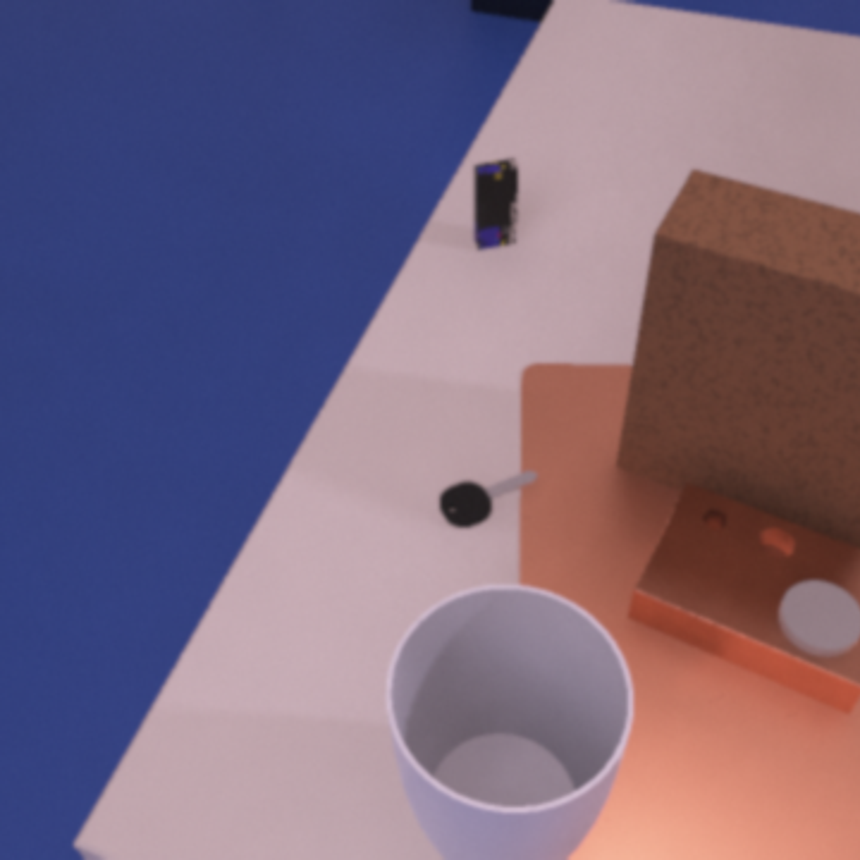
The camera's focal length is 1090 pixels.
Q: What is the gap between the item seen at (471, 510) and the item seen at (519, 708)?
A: 11 cm.
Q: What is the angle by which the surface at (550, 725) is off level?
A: 80°.
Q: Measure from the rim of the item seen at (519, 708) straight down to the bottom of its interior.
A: 11 cm.
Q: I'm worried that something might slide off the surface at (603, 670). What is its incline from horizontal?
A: 89°.
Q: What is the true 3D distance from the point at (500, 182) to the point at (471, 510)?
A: 21 cm.
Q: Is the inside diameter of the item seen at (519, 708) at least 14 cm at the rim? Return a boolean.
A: False
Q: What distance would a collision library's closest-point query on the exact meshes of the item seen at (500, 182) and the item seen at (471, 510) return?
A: 18 cm.
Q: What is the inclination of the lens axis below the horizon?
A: 51°.
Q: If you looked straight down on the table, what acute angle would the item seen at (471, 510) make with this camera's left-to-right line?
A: 26°.
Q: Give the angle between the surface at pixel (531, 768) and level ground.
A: 0°.
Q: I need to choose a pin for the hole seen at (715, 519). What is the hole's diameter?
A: 1 cm.
